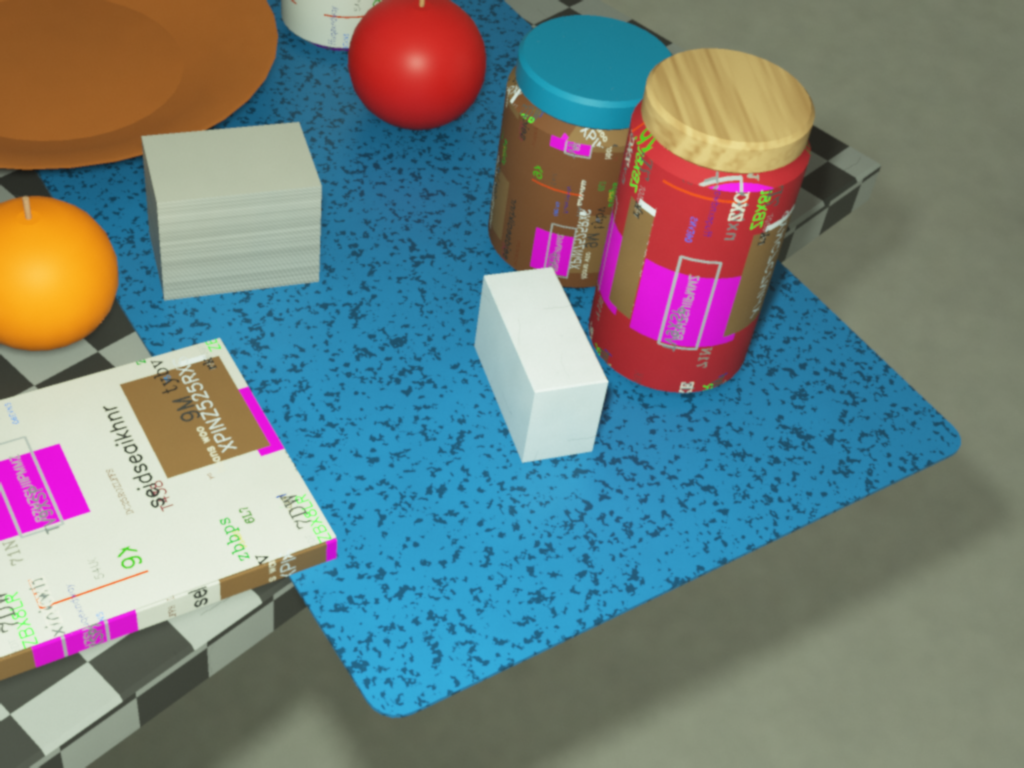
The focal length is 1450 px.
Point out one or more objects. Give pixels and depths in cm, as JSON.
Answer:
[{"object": "block", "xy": [232, 209], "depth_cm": 63.3}]

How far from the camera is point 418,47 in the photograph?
721 mm

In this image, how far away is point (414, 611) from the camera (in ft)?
1.822

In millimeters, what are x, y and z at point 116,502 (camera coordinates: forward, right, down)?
(560, -152, 46)

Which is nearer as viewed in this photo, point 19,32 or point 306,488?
point 306,488

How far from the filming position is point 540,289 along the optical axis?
2.055 feet

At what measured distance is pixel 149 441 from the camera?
583mm

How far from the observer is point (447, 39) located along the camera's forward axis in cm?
72.5

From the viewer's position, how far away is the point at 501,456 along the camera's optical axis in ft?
2.020

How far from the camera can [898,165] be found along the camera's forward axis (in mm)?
2143

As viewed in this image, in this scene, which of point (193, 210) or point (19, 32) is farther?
point (19, 32)

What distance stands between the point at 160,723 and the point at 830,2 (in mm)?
1692

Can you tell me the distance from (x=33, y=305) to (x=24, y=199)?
43 mm

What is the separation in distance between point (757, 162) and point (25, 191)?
1.179 ft

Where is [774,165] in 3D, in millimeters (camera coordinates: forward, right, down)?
(566, 102, -85)

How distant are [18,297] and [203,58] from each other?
240mm

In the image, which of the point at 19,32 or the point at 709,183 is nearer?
the point at 709,183

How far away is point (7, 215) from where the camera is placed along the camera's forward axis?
1.963 ft
